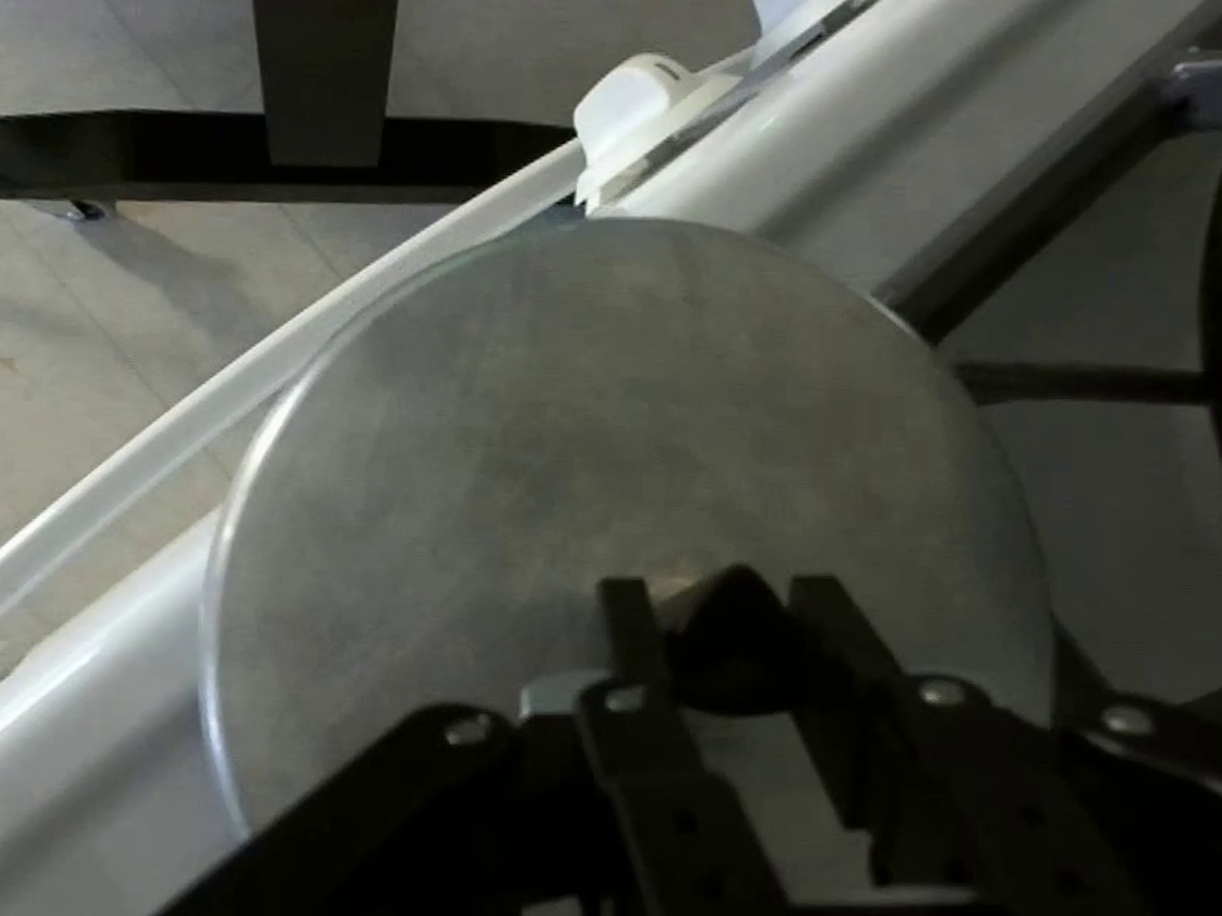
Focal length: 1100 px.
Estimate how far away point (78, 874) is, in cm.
20.7
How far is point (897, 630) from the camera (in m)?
0.190
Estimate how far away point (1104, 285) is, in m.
0.271
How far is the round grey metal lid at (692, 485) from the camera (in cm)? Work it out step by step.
Physical size ≈ 13.7 cm
Edge pixels: (215, 553), (991, 443)
Apparent size = √((991 - 215)² + (553 - 443)²) = 784 px
Depth = focal length · physical size / apparent size = 1100 · 13.7 / 784 = 19.2 cm
